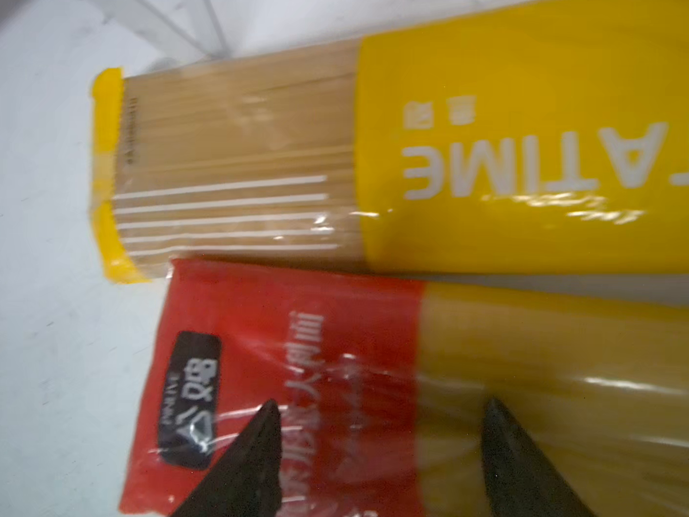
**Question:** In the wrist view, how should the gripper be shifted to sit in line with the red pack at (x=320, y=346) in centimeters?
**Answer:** 1.7 centimeters left and 1.4 centimeters up to line up with the red pack at (x=320, y=346).

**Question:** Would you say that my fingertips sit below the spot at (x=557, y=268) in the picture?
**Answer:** Yes.

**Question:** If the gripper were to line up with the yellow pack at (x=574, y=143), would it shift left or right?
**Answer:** I'd say right.

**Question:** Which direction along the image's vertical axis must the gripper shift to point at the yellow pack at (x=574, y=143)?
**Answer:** Direction: up.

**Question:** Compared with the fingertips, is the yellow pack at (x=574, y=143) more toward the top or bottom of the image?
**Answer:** The yellow pack at (x=574, y=143) is nearer the top of the image than the fingertips.

